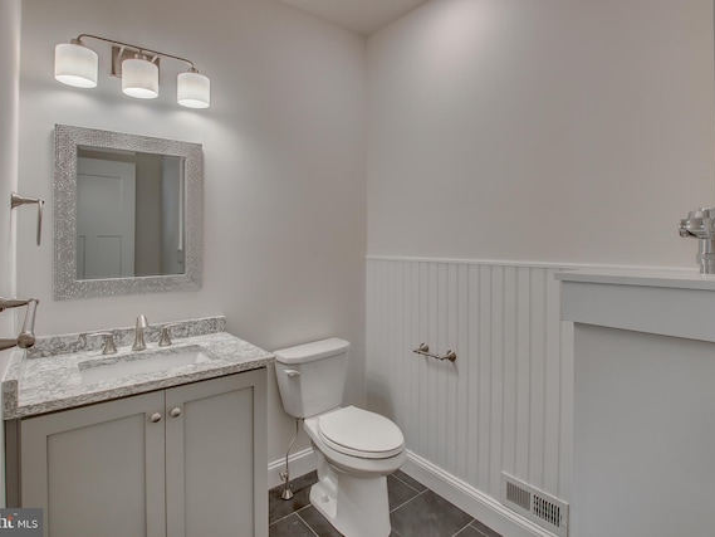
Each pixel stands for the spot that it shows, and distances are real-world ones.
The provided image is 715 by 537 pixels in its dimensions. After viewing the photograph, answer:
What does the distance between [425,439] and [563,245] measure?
4.18 ft

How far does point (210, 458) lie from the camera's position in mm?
1455

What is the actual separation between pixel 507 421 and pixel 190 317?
1.55 meters

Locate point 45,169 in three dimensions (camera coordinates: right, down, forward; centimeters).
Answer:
(-120, -38, 153)

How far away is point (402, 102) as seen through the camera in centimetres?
230

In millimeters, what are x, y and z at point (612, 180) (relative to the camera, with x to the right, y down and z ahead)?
(957, -331, 1487)

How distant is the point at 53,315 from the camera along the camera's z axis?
5.15ft

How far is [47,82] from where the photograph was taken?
152 cm

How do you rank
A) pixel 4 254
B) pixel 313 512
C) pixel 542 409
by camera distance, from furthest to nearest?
pixel 313 512, pixel 542 409, pixel 4 254

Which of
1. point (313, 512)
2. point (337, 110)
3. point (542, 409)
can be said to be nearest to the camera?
point (542, 409)

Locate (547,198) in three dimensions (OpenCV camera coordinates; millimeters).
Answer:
(805, -299, 1681)

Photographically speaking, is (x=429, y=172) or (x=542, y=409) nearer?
(x=542, y=409)

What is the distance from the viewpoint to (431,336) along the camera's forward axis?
7.05 feet

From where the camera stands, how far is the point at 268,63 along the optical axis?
6.95ft

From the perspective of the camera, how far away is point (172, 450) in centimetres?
136

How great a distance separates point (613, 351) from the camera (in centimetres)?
77

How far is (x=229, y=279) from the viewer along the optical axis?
2007 mm

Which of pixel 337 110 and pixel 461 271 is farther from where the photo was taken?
pixel 337 110

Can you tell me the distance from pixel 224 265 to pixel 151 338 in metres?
0.47

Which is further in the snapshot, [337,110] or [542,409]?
[337,110]

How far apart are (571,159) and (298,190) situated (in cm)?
136

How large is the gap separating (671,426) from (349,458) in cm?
125

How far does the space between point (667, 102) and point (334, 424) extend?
5.97 ft
